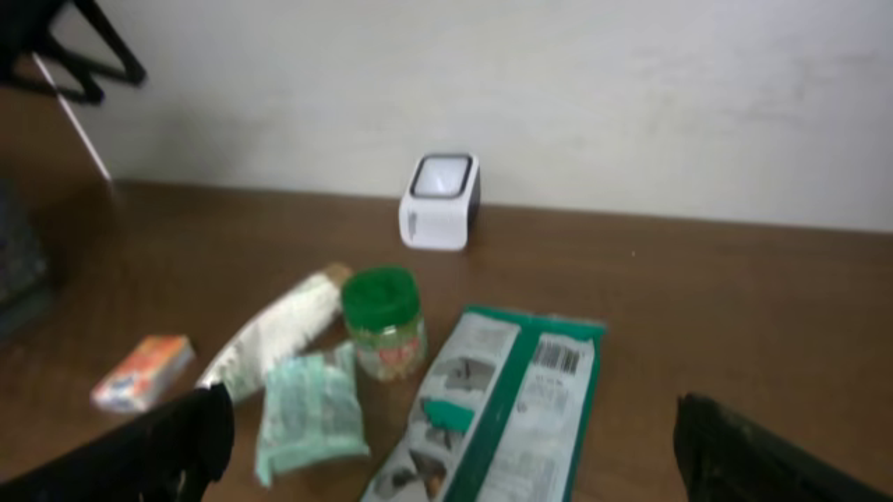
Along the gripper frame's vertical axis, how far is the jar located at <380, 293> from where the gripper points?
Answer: Down: 11.9 centimetres
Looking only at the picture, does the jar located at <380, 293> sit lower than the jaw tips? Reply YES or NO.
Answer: NO
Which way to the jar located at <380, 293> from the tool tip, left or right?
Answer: Left
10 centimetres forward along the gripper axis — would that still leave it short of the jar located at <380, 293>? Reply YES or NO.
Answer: YES
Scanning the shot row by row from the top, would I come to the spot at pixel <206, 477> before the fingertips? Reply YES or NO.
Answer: NO
